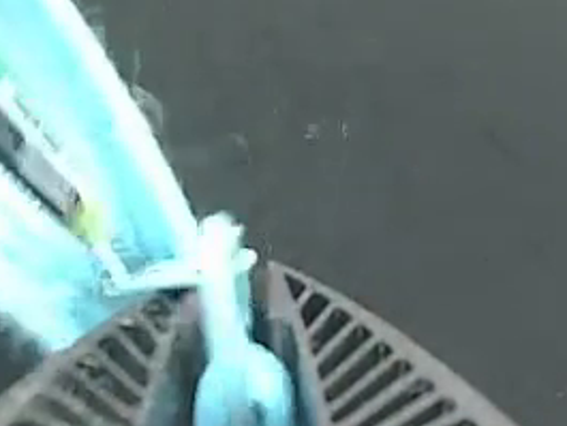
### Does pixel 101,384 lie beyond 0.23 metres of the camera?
No

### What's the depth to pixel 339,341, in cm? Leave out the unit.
11.3

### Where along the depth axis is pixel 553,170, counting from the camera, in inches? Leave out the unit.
15.4

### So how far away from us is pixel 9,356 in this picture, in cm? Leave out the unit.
29.3

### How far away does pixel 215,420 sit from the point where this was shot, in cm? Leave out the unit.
11.6

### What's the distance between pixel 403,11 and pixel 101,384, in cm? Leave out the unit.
33.0

